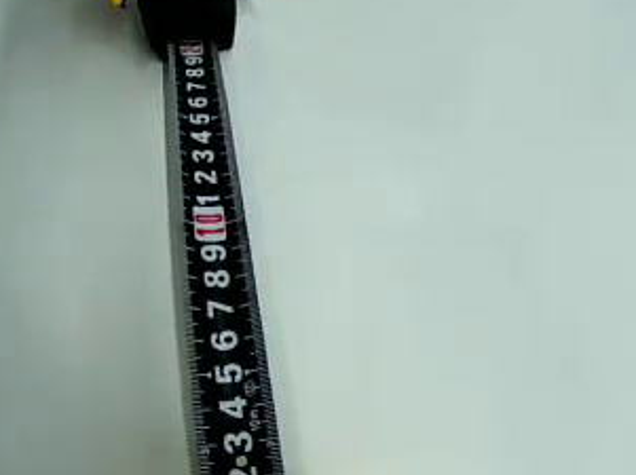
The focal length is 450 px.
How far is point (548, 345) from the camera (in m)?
0.14
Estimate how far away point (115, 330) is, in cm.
14.8
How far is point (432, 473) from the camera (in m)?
0.13
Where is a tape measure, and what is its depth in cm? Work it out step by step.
Position in the image: (231, 395)
Edge pixels: (185, 302), (254, 292)
Apparent size = √((254 − 185)² + (302 − 292)²) = 70 px
Physical size ≈ 2.1 cm
Distance = focal length × physical size / apparent size = 450 × 2.1 / 70 = 13.5 cm
